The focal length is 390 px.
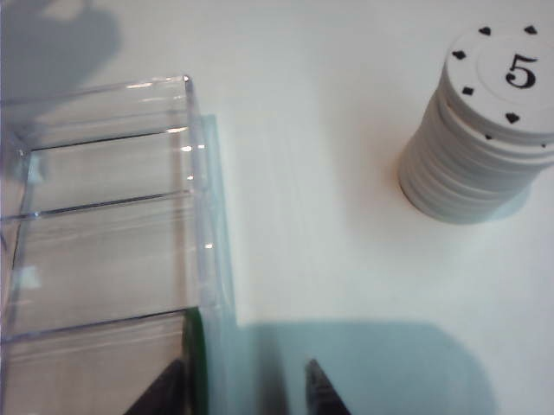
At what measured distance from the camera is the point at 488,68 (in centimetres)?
10.1

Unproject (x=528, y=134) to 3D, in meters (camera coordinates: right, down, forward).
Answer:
(0.058, -0.017, 0.093)

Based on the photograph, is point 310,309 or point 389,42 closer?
point 310,309

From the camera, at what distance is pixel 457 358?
12.2cm

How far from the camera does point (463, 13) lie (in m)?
0.185

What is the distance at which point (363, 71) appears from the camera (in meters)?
0.173

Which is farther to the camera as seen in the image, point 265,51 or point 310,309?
point 265,51

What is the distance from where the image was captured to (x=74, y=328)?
0.130m

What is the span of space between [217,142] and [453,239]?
0.316 ft

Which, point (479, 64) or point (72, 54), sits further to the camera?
point (72, 54)

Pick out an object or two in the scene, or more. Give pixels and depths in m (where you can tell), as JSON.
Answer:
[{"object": "box", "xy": [104, 216], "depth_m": 0.147}, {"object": "chip", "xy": [198, 362]}]

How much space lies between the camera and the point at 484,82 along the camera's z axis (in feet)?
0.325

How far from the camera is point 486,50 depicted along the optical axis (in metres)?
0.104

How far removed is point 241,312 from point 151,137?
81mm

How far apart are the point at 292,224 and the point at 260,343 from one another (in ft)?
0.139

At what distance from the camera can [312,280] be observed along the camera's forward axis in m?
0.134

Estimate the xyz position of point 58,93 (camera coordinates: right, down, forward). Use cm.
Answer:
(-9.8, -4.9, 17.3)

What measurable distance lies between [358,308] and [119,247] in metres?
0.086
